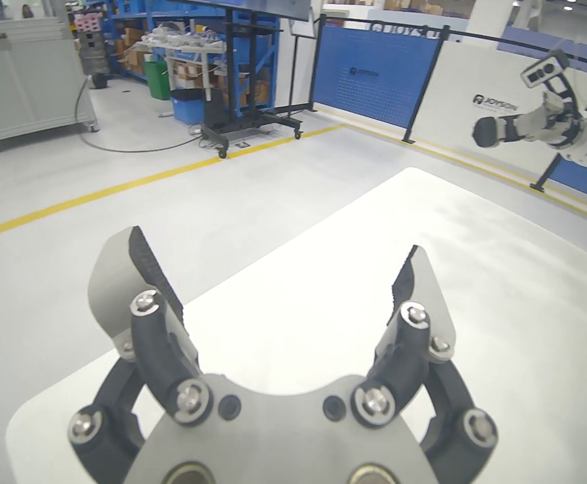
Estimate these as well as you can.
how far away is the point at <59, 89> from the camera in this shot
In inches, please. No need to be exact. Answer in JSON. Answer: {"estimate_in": 76}
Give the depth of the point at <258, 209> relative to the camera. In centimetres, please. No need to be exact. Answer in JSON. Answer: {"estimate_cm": 156}
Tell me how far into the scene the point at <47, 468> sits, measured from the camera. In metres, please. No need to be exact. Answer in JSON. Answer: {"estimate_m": 0.17}
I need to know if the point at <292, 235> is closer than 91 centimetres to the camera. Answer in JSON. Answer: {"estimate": false}
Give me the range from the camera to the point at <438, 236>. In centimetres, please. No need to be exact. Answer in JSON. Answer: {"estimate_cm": 53}
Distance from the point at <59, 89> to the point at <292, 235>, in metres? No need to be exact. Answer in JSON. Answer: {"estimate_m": 2.54}
